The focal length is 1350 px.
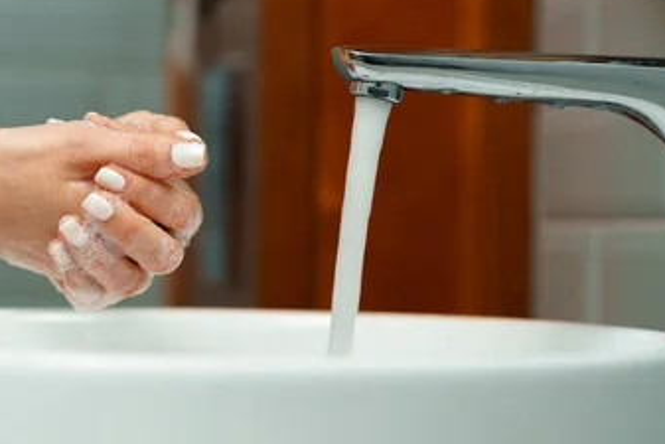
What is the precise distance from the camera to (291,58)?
42.3 inches

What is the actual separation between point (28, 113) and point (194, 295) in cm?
33

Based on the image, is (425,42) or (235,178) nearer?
(425,42)

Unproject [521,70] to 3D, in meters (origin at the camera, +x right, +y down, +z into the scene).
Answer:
(0.07, -0.06, 0.50)

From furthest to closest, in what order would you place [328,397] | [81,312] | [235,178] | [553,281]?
1. [235,178]
2. [553,281]
3. [81,312]
4. [328,397]

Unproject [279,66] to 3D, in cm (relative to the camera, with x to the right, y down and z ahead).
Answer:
(-4, -13, 108)

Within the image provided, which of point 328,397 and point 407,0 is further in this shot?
point 407,0

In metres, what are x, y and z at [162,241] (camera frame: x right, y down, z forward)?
(-0.07, 0.01, 0.52)

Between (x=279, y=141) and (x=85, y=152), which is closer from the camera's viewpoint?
(x=85, y=152)

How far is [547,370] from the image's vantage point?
1.31 feet

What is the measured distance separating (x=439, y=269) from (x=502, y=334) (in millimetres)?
389

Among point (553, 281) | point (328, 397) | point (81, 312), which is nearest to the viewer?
point (328, 397)

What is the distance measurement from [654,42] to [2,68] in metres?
1.01

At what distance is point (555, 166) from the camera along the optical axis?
92 cm

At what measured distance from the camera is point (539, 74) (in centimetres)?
50

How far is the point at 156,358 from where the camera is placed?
15.2 inches

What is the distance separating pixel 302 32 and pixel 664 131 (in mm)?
566

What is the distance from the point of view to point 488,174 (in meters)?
0.97

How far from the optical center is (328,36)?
3.34 ft

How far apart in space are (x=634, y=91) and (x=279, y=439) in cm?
21

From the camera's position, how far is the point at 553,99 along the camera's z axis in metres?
0.51

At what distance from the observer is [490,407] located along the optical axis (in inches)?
15.5

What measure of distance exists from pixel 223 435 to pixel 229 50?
1.18 meters
